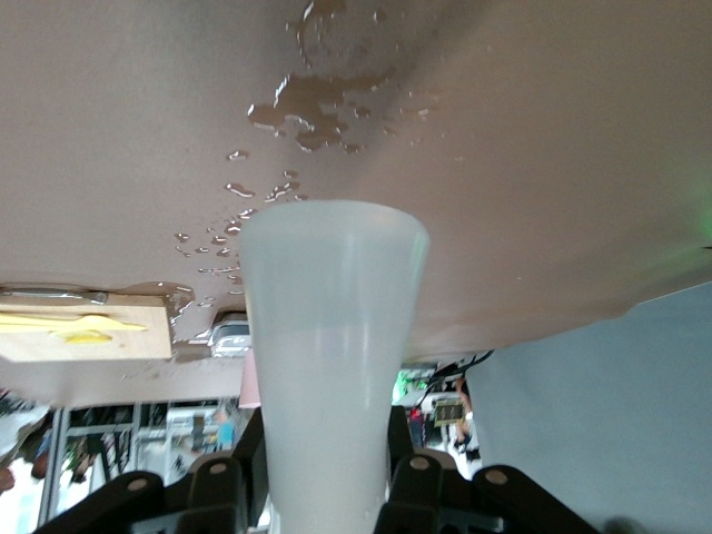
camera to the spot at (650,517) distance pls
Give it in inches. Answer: Around 52.5 inches.
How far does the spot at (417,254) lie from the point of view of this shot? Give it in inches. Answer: Its depth is about 5.6 inches.
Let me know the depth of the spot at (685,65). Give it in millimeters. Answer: It's 236 millimeters away.
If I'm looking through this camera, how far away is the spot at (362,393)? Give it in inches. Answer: Roughly 5.1 inches.
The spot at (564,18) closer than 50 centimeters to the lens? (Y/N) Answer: Y
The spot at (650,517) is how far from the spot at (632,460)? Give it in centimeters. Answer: It's about 16.5 centimeters.
